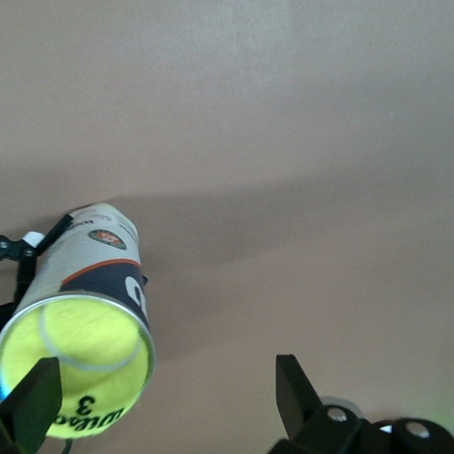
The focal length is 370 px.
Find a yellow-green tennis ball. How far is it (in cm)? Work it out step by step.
Pixel: (97, 342)
Opposite edges: (26, 313), (126, 411)
Span in the image = sqrt((126 - 26)**2 + (411 - 313)**2) = 140 px
Real span ~ 7.3 cm
Distance = focal length * real span / span in the image = 370 * 7.3 / 140 = 19.3 cm
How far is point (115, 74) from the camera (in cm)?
32.8
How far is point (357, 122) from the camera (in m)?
0.388
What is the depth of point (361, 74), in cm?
37.3
